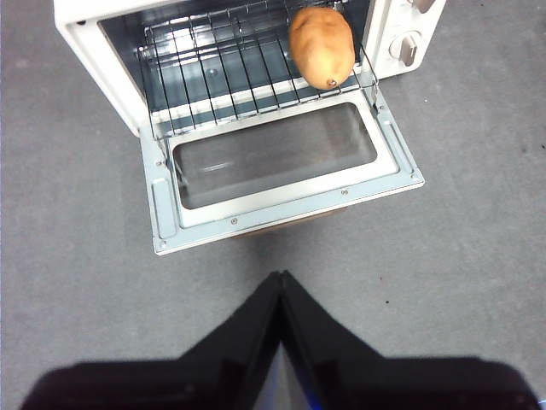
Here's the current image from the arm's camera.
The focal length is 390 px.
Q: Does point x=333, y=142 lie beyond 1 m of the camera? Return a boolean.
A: false
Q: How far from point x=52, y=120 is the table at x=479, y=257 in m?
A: about 0.553 m
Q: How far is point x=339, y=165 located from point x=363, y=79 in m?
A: about 0.110 m
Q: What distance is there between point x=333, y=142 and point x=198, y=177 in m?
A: about 0.175 m
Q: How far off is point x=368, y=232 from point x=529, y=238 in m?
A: about 0.174 m
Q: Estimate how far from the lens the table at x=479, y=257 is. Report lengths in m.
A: about 0.423 m
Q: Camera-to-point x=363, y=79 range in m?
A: about 0.480 m
